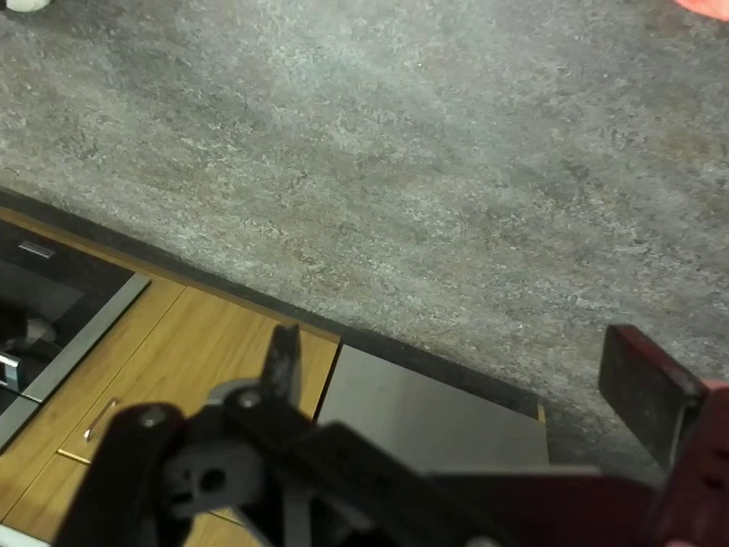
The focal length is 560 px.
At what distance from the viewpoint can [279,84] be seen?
53.85 inches

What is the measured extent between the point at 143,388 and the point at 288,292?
1.915ft

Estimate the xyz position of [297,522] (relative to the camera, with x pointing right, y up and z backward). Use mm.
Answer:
(-12, -44, -98)

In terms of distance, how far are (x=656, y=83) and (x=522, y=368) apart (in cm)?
89.4

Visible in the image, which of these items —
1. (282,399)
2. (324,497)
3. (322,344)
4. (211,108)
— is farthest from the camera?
(322,344)

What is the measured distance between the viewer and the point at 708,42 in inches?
44.96

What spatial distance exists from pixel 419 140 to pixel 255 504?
1.33m

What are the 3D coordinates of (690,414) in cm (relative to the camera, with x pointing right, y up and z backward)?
(7.1, -3.1, -12.6)

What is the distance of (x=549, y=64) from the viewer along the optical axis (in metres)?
1.22

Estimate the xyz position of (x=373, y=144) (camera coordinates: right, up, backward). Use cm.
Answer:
(2.1, 32.6, -141.2)

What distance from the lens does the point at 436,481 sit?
9.6 centimetres

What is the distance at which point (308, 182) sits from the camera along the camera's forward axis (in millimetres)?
1512

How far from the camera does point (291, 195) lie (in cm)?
154.3

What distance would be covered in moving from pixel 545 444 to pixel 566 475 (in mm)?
1648

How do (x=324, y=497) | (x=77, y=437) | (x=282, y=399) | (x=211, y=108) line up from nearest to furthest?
1. (x=324, y=497)
2. (x=282, y=399)
3. (x=77, y=437)
4. (x=211, y=108)

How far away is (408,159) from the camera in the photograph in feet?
4.65

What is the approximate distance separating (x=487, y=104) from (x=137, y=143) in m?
0.93

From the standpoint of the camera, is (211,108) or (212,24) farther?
(211,108)

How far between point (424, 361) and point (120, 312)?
0.93 metres

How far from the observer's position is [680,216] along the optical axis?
1.37m

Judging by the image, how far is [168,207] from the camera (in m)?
1.62

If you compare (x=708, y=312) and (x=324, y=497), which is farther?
(x=708, y=312)

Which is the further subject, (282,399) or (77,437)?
(77,437)
